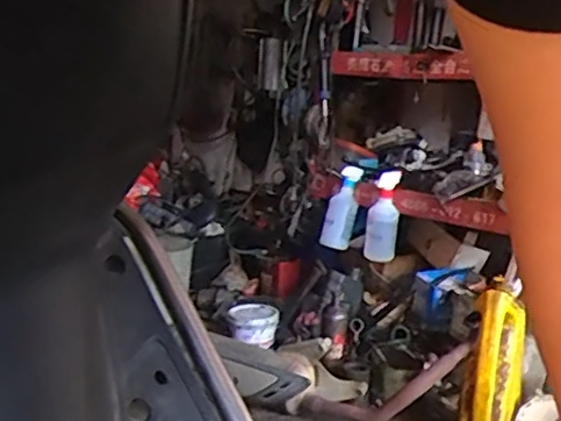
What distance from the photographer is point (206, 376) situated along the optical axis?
524 mm

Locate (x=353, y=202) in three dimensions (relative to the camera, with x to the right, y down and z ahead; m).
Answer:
(0.177, -0.018, 1.616)

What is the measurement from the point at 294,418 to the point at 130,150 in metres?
1.03

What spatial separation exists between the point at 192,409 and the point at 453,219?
1060mm

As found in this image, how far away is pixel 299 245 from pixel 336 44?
0.53 metres

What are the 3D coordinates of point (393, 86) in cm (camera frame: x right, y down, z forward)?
(32.8, -36.0, 193.4)

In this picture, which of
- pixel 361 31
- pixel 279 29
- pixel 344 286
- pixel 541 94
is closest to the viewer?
pixel 541 94

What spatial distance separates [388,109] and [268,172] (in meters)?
0.41

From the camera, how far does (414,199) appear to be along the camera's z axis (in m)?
1.50

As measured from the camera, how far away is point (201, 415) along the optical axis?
49.7 centimetres

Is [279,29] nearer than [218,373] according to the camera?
No

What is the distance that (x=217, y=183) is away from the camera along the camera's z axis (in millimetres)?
2677

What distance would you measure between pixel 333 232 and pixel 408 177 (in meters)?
0.22

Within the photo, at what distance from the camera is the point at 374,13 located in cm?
180.0

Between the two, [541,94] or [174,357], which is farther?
[174,357]

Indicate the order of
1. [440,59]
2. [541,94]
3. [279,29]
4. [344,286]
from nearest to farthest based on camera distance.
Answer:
[541,94]
[440,59]
[344,286]
[279,29]

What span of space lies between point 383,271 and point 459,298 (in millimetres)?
249

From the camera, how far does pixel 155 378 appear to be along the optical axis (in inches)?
19.64

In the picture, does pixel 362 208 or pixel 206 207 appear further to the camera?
pixel 206 207

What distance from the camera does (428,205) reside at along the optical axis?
1.49 m

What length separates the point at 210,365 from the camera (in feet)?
1.75

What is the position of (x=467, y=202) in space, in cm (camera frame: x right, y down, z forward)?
(40.7, -1.6, 143.9)

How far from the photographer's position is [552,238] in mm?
169
